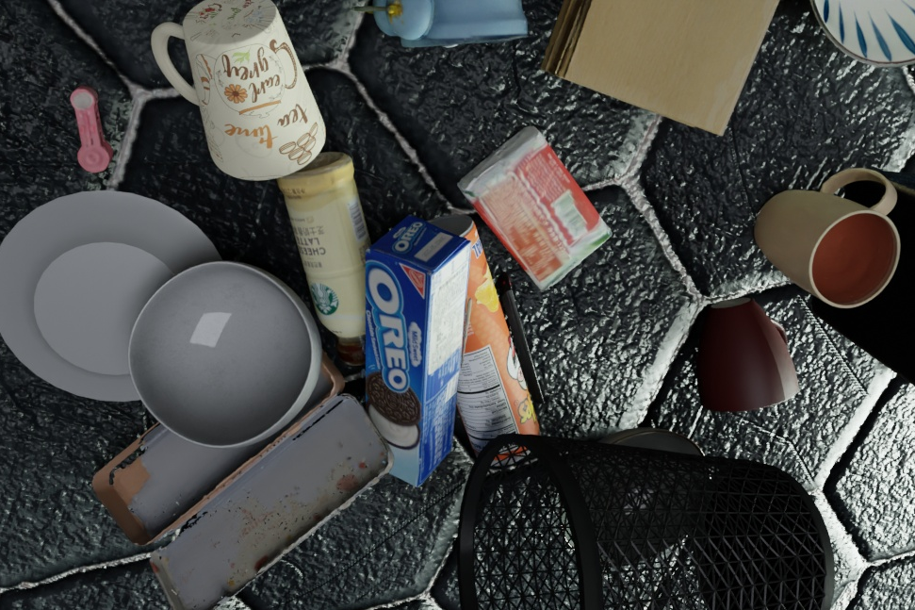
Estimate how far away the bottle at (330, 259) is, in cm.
66.4
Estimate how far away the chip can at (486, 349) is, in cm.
71.9
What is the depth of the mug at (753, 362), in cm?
78.9
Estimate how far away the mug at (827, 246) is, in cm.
73.2
